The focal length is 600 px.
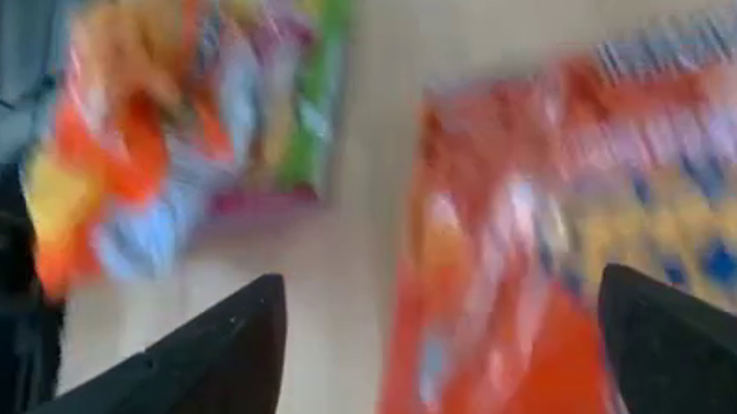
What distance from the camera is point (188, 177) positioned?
19.1cm

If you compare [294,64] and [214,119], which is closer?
[214,119]

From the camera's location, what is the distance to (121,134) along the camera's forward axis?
6.84 inches

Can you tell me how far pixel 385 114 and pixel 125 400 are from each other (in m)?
0.178

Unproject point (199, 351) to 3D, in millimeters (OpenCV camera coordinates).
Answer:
(-21, 18, 76)

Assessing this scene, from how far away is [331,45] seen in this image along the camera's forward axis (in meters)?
0.245

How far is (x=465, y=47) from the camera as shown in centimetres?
22.0

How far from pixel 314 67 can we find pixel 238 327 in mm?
166

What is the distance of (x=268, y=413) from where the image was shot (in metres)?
0.096

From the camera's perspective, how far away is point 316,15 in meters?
0.241

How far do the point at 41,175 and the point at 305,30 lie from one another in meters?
0.110

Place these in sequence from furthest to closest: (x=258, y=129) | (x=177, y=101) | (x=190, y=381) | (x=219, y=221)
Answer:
(x=219, y=221)
(x=258, y=129)
(x=177, y=101)
(x=190, y=381)

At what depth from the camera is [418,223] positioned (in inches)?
6.84

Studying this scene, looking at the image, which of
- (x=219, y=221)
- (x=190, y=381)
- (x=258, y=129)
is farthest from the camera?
(x=219, y=221)

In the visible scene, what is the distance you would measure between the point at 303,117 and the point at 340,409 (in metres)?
0.104

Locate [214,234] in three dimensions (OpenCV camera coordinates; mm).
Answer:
(-67, 12, 261)

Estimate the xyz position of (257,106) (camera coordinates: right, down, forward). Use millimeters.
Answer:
(-41, -37, 222)

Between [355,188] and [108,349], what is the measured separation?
0.144 meters

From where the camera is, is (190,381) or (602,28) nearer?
(190,381)

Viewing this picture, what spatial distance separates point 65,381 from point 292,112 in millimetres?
179

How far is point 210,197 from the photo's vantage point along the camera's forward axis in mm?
203

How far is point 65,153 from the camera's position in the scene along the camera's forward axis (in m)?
0.175

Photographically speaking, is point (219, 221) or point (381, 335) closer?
point (381, 335)
